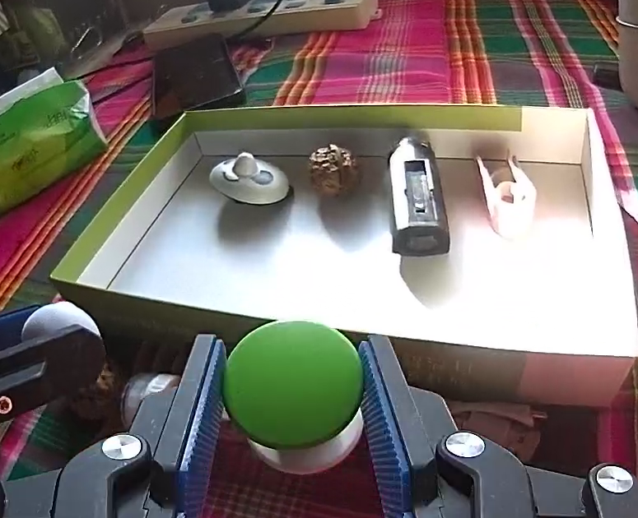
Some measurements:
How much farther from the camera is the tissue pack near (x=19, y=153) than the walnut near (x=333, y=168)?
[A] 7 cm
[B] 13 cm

A

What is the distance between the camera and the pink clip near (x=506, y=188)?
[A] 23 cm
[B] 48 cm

A

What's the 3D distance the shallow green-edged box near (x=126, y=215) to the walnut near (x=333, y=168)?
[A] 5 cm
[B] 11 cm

B

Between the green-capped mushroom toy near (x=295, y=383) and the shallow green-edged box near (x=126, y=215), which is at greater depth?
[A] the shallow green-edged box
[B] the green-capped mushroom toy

A

